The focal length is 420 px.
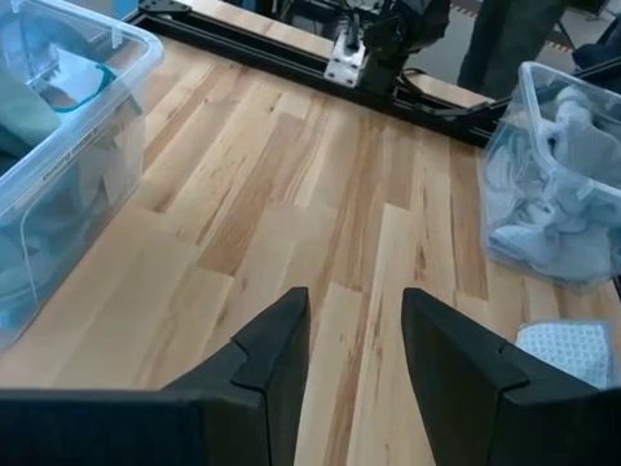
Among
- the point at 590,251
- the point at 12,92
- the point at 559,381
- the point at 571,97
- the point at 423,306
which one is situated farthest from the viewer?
the point at 571,97

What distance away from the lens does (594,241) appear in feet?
1.453

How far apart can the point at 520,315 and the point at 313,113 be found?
1.253 feet

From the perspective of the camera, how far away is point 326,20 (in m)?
2.489

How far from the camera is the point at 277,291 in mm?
398

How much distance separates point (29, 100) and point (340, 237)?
301 millimetres

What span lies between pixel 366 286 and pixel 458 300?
0.104 meters

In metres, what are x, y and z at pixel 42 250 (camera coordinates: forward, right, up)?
(0.305, -0.193, -0.013)

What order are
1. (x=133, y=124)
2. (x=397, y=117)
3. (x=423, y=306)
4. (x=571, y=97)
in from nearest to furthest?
1. (x=423, y=306)
2. (x=133, y=124)
3. (x=571, y=97)
4. (x=397, y=117)

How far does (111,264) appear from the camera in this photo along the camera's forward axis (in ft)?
1.230

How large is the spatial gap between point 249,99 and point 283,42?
181 mm

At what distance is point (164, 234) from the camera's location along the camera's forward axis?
16.10 inches

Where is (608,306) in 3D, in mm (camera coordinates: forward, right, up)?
(493, 363, -89)

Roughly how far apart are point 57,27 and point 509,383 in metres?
0.436

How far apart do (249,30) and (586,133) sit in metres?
0.521

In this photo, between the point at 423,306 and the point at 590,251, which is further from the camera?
the point at 590,251

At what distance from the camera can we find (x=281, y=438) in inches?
2.68

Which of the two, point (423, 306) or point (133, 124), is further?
point (133, 124)

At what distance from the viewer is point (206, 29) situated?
2.224ft

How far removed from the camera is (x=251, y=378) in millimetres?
61

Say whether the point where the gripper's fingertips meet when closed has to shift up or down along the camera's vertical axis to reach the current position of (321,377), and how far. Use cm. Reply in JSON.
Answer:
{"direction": "down", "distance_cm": 10.2}

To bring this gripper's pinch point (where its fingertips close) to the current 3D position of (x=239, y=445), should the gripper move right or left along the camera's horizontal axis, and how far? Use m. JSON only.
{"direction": "left", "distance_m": 0.021}

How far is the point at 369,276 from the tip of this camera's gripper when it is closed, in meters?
0.332

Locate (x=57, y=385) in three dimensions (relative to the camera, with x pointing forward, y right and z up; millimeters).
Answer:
(302, -181, -109)

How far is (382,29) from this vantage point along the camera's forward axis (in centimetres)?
58.3

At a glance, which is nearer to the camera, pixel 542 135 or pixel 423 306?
pixel 423 306

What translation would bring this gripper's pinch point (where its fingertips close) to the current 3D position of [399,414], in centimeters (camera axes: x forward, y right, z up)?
(23.8, 6.1, -13.3)
